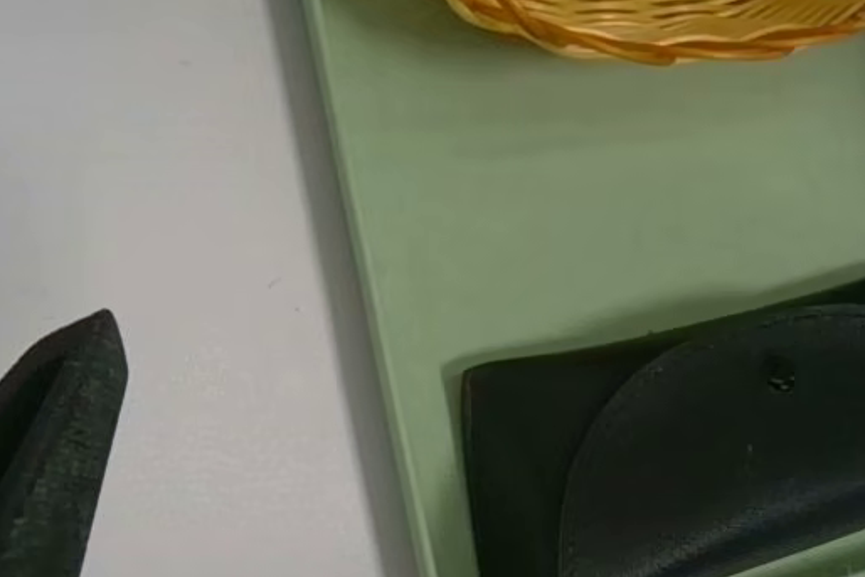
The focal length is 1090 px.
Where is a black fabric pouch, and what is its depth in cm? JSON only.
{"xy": [690, 451], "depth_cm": 28.1}
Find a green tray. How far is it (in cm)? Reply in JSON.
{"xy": [594, 202], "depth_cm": 31.8}
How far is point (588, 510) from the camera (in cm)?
27.1
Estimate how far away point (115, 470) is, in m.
0.268
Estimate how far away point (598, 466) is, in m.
0.275
